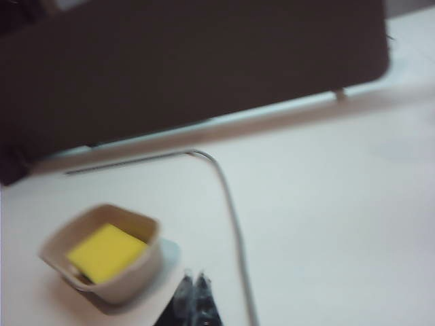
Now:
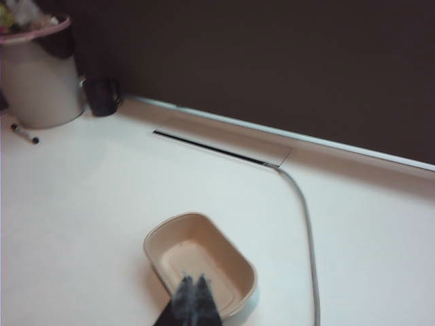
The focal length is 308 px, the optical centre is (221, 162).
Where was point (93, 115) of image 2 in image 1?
[3, 185]
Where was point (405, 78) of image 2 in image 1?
[258, 23]
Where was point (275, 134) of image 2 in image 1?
[186, 131]
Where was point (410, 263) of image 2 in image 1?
[321, 166]
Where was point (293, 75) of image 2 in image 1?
[172, 64]
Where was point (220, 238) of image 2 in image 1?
[126, 214]
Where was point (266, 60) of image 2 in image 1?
[143, 60]
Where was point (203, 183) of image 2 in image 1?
[118, 191]
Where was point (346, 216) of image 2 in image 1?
[258, 158]
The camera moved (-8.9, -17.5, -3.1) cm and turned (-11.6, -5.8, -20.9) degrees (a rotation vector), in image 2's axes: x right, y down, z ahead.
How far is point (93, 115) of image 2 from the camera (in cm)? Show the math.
Same point in image 1: (3, 185)
Lens distortion: small
Corrected for the turn = (3, 185) rotated by (11.6, 5.8, 20.9) degrees = (58, 53)
Disparity in y = 53 - 115 = -62 px
Pixels from centre = 53 - 162 = -109 px
Depth = (focal length * move down - pixels from centre * move ahead) / disparity = (308 * (-17.5) - (-109) * (-3.1)) / (-62) = (-5390 - 337.9) / (-62) = -5727.9 / (-62) = 92.4 cm
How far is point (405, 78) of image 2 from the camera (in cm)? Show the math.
Same point in image 1: (258, 23)
Lens distortion: small
Corrected for the turn = (258, 23) rotated by (11.6, 5.8, 20.9) degrees = (363, -32)
Disparity in y = -32 - 78 = -110 px
Pixels from centre = -32 - 162 = -194 px
Depth = (focal length * move down - pixels from centre * move ahead) / disparity = (308 * (-17.5) - (-194) * (-3.1)) / (-110) = (-5390 - 601.4) / (-110) = -5991.4 / (-110) = 54.5 cm
